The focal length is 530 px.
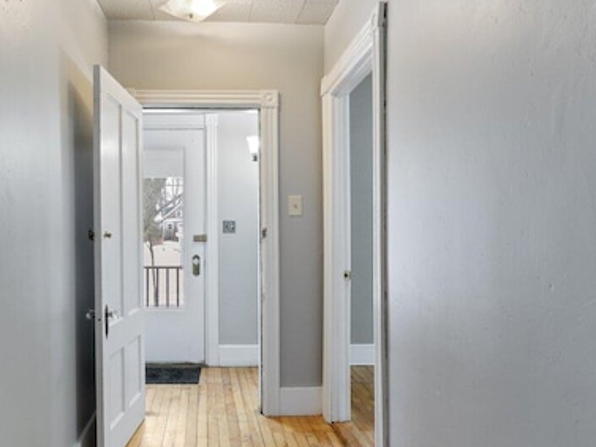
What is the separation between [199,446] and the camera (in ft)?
9.09

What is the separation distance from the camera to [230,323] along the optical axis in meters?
4.53

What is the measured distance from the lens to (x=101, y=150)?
2361 millimetres

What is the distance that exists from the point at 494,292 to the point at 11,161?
1.44 metres

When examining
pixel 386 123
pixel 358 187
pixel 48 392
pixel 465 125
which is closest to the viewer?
pixel 465 125

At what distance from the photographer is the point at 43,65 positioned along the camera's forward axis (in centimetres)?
191

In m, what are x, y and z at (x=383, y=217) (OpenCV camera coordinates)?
(0.34, -0.02, 2.25)

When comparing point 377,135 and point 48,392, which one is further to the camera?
point 377,135

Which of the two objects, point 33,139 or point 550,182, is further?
point 33,139

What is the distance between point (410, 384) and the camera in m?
1.96

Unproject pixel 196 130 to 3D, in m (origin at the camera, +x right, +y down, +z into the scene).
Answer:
(-0.87, -0.80, 4.46)

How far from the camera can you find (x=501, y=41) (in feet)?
4.49

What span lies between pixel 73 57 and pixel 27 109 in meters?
0.74

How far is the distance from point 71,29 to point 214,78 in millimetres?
1062

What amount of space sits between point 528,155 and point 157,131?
366 cm

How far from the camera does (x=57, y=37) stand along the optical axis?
6.88 feet

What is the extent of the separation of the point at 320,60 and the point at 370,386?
2.38 m

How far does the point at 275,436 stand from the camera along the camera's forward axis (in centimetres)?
296

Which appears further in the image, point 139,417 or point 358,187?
point 358,187

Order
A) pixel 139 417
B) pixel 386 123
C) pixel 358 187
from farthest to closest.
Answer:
1. pixel 358 187
2. pixel 139 417
3. pixel 386 123

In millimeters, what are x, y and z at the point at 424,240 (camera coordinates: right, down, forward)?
(415, 61, 1846)

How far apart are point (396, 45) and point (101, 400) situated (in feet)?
6.58

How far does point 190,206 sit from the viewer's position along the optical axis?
4465mm
